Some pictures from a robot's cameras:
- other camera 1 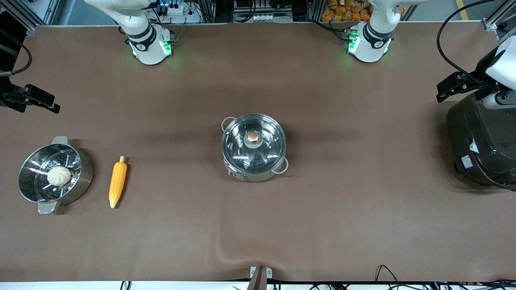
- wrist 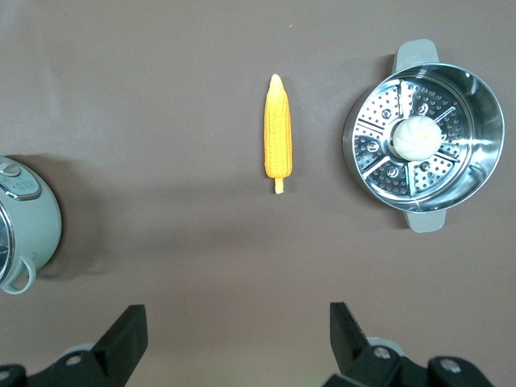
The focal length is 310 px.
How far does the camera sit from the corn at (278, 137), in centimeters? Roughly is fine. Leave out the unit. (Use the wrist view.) 54
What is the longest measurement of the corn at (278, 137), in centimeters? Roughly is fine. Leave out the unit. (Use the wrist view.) 21
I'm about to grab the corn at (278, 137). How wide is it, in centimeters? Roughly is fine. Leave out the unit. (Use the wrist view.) 5
